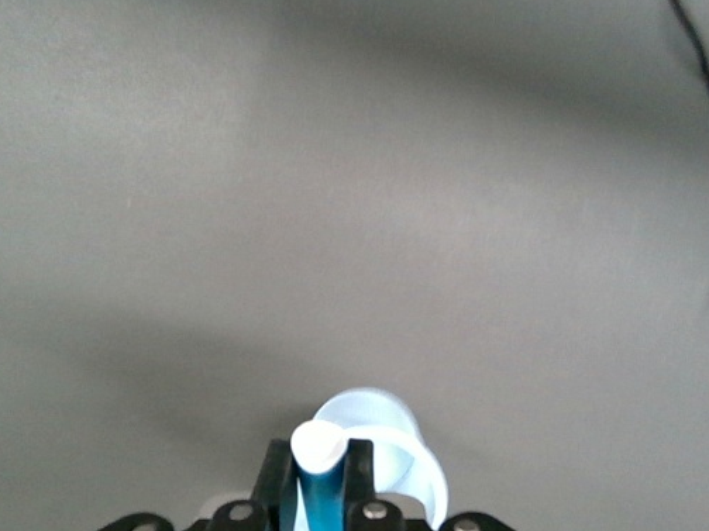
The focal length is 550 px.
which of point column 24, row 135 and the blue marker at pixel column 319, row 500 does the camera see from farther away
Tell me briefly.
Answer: Point column 24, row 135 is farther.
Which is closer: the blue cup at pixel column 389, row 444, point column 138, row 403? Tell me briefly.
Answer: It looks like the blue cup at pixel column 389, row 444 is nearer.
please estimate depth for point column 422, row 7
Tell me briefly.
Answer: 38.6 cm or so.
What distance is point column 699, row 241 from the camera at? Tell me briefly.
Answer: Roughly 39.3 cm from the viewpoint.
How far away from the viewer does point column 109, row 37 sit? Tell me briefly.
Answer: Somewhere near 38.7 cm.
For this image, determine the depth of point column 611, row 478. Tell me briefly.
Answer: Around 39.9 cm.
